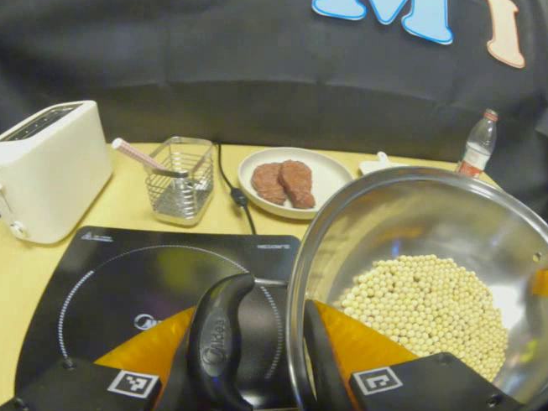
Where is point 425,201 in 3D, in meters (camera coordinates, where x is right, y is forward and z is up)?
(0.146, 0.228, 0.002)

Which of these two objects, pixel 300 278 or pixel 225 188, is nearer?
pixel 300 278

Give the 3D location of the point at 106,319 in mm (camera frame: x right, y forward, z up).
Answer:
(-152, 193, -124)

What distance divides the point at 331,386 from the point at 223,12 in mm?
585

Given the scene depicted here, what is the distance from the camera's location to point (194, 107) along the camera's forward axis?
1.700ft

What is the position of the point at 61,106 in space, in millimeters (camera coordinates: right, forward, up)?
(-376, 336, 196)

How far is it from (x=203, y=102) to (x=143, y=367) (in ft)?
1.803

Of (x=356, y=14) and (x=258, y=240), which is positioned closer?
(x=258, y=240)

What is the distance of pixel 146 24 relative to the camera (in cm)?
36.5

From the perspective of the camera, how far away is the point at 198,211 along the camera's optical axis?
1.247ft

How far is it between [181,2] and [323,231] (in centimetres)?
52.7

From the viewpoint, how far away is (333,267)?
204 mm

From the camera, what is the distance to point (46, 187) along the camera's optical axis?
0.261 m

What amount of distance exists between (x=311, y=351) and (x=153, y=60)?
576mm

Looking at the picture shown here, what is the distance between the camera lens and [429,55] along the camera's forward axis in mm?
456

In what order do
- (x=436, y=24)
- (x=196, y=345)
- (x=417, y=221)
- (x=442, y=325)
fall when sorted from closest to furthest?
(x=196, y=345) < (x=442, y=325) < (x=417, y=221) < (x=436, y=24)

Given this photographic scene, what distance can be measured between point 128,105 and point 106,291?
46.4 cm

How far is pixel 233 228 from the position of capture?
38.8cm

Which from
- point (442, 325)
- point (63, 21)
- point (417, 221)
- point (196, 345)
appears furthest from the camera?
point (63, 21)

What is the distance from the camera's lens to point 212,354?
0.095 metres

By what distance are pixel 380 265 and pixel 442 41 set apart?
61.8cm

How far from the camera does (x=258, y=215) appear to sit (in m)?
0.417

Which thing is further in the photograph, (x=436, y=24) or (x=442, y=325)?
(x=436, y=24)
